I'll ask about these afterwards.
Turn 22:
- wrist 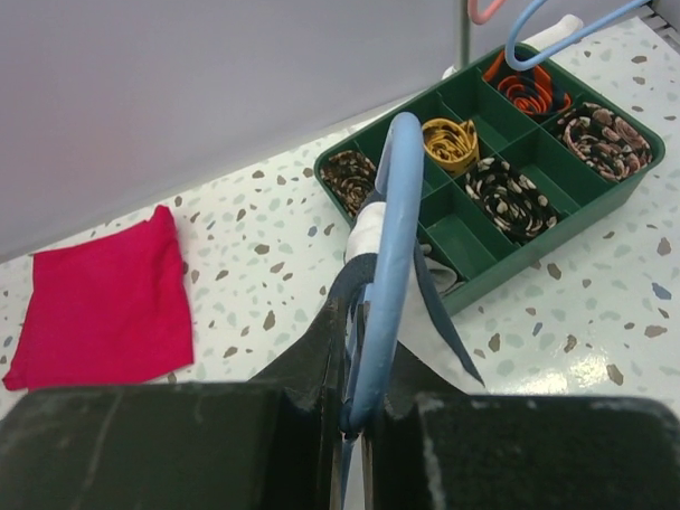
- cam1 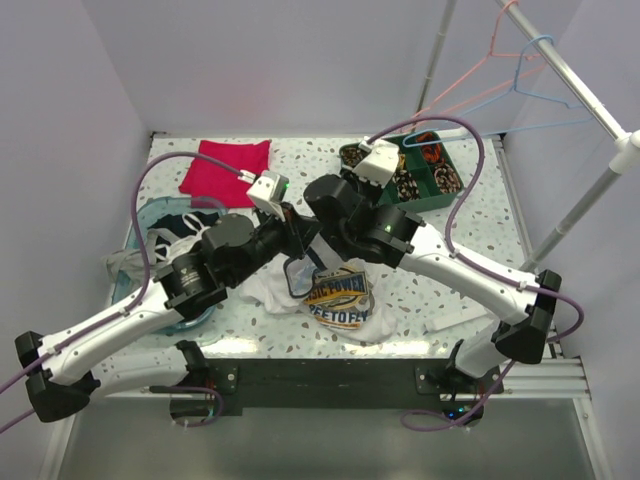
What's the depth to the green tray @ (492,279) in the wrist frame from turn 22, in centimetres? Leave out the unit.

43.7

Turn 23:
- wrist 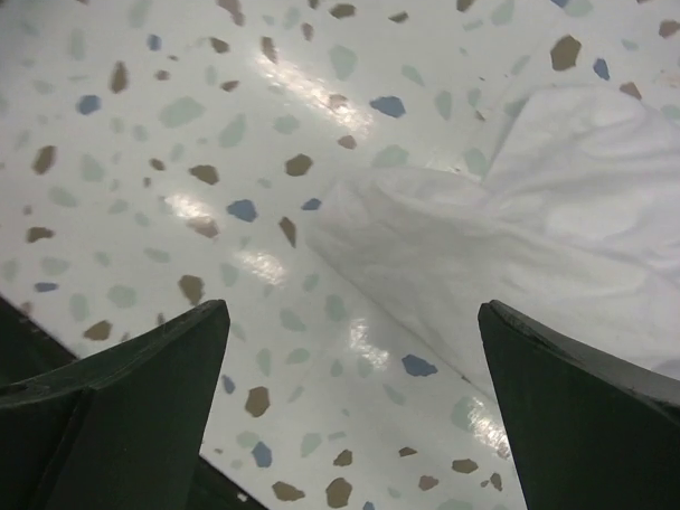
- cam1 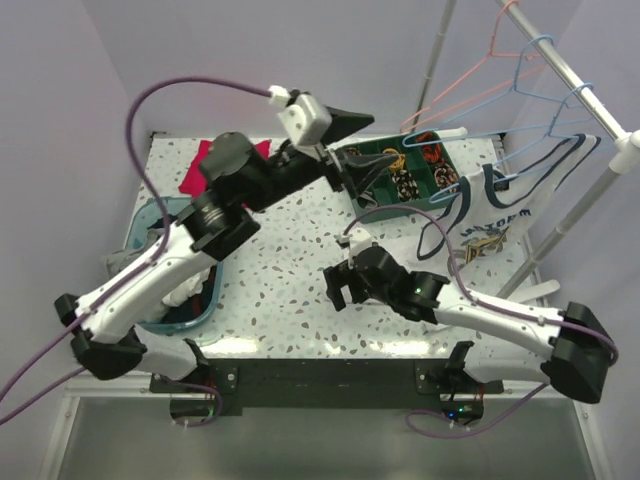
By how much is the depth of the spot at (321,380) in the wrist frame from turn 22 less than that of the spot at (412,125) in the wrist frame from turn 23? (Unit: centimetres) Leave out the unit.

16.2

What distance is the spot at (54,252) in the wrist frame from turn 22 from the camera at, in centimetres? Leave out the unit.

64.9

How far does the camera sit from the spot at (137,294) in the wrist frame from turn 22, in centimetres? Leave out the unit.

58.2

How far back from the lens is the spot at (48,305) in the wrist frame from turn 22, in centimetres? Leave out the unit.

61.7

